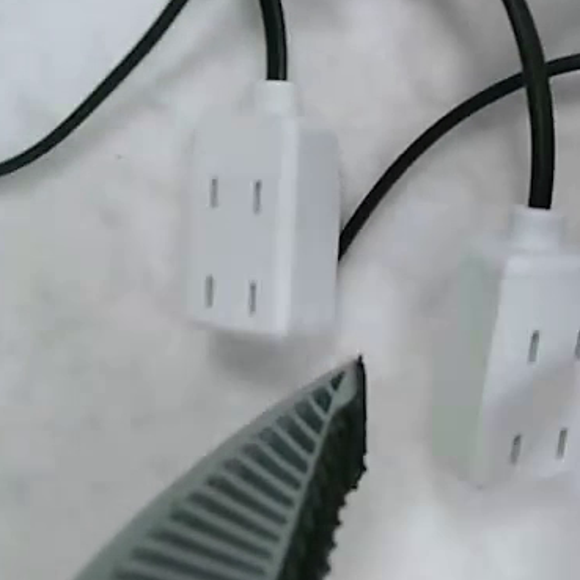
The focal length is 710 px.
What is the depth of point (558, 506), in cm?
15.2
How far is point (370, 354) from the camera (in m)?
0.153
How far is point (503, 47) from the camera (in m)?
0.138
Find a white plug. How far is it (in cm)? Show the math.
Position in the image: (521, 349)
Edge pixels: (484, 485), (563, 221)
Size in pixels = sqrt((563 - 484)**2 + (485 - 221)**2) = 276 px
Physical size ~ 4.8 cm
Distance = focal length * physical size / size in pixels = 710 * 4.8 / 276 = 12.3 cm
